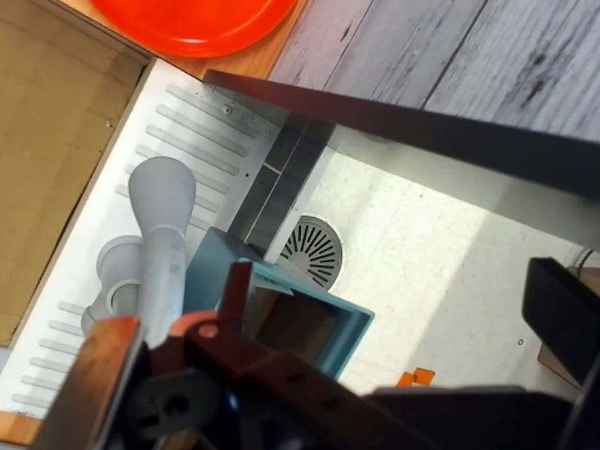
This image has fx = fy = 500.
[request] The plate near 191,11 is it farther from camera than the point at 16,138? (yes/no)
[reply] no
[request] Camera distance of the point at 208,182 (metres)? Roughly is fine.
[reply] The camera is 0.42 metres from the point at 208,182.
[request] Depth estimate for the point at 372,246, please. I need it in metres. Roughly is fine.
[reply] Approximately 1.13 metres.
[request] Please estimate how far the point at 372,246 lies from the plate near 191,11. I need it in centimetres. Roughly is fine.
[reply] About 82 centimetres, straight-line.
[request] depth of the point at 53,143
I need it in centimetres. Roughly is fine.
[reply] Estimated at 46 centimetres.
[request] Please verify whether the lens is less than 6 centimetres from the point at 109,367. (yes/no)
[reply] no
